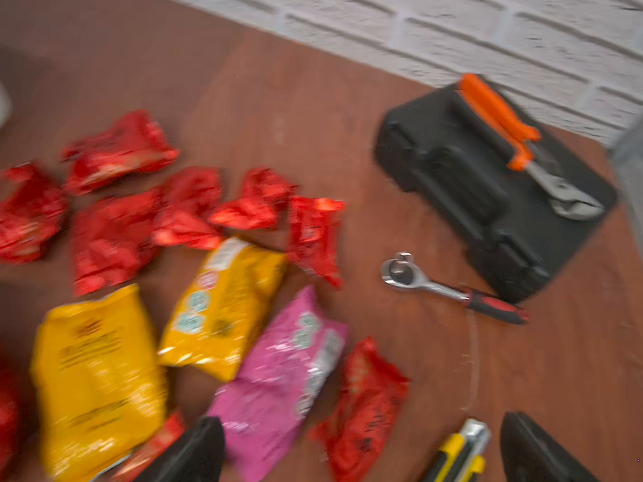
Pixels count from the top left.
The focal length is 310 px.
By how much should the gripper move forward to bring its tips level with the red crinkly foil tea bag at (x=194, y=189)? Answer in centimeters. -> 21.8 cm
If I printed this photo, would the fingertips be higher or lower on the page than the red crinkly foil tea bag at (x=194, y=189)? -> lower
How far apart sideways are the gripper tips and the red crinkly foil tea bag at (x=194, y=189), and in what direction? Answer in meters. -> 0.159 m left
